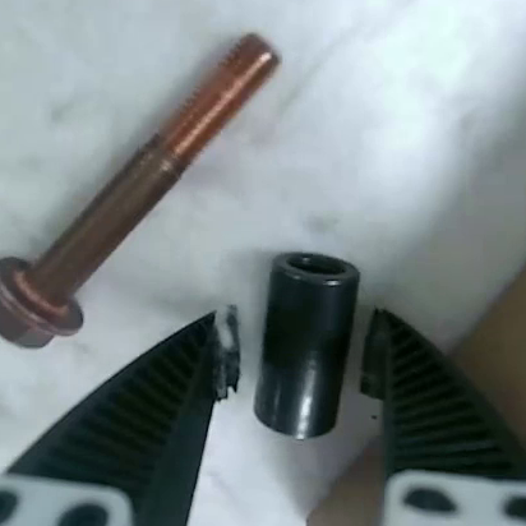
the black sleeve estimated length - 1.5 inches
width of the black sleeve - 0.7 inches
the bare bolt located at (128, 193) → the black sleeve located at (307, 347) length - 1.8 inches
